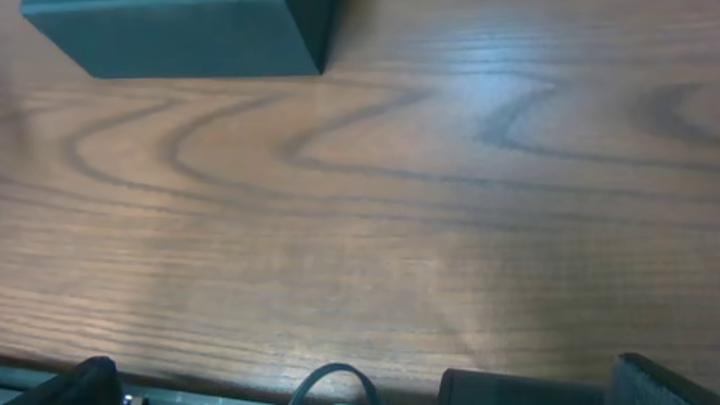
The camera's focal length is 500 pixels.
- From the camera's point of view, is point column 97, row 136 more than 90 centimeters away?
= No
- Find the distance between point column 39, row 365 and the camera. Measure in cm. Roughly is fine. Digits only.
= 33
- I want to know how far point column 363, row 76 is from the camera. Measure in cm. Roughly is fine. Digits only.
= 36
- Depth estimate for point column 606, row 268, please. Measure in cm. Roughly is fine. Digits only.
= 27
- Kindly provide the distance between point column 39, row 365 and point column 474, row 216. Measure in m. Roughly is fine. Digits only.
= 0.30
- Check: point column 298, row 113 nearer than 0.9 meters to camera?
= Yes
